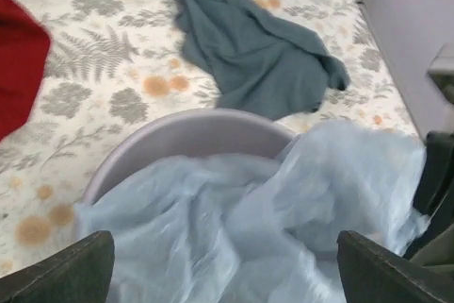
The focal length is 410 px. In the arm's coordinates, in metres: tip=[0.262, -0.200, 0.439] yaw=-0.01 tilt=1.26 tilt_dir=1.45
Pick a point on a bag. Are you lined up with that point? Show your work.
Bag: at (237, 236)
Where the gripper would land if lowered straight down: (155, 281)
Gap right in the image ≈ 0.047 m
Gap up in the image ≈ 0.028 m
Image right, in the arm's axes = (cos(yaw), sin(yaw)) = (cos(-0.01), sin(-0.01)) = (1.000, -0.010)
Image up, in the arm's axes = (-sin(yaw), cos(yaw)) = (0.010, 1.000)
Move = gap right × image right + gap up × image up = 0.047 × (1.000, -0.010) + 0.028 × (0.010, 1.000) = (0.047, 0.028) m
Goal = tip + move = (0.262, -0.200) + (0.047, 0.028) = (0.309, -0.172) m
Distance to move = √(0.047² + 0.028²) = 0.055 m
Lined up (within 0.02 m)? 0.055 ≥ 0.02, so no
